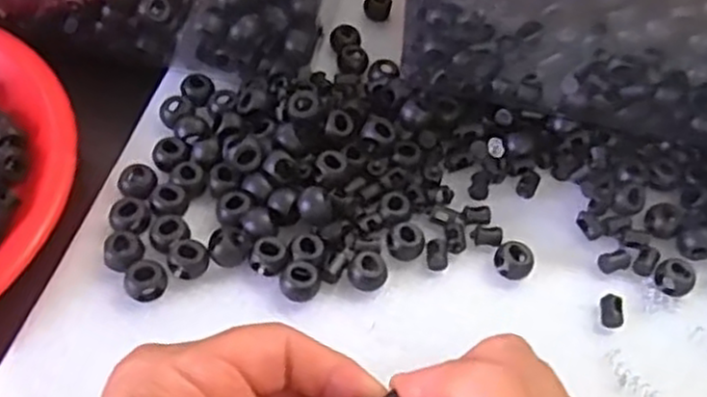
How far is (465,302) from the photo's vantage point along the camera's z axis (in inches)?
13.37

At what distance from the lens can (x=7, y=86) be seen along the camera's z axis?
1.247 ft

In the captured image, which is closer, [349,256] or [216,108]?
[349,256]

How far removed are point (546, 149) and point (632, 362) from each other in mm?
119

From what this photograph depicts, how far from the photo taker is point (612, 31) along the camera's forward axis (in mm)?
346

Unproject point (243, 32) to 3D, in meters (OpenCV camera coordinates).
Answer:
(-0.056, -0.084, 0.379)

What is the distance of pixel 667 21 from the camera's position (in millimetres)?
338

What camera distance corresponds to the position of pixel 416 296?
1.110ft

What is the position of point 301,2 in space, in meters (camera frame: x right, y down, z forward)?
(-0.028, -0.105, 0.400)

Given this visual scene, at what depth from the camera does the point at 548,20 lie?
1.137 feet

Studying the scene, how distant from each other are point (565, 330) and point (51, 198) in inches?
9.33

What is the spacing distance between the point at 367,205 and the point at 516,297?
0.269 ft

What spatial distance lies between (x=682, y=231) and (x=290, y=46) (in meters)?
0.217

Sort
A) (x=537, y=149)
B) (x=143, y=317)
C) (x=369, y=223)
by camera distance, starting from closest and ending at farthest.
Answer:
1. (x=143, y=317)
2. (x=369, y=223)
3. (x=537, y=149)

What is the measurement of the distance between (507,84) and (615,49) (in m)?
0.056

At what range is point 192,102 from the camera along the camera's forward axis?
38.5 cm

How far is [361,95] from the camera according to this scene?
0.402 m

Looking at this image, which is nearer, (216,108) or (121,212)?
(121,212)

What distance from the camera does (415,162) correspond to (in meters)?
0.375

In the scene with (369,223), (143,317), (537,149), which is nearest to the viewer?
(143,317)

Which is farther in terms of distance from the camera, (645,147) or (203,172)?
(645,147)

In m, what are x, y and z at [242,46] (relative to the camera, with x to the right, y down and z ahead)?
(-0.058, -0.080, 0.392)

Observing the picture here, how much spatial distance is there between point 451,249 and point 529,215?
49 mm
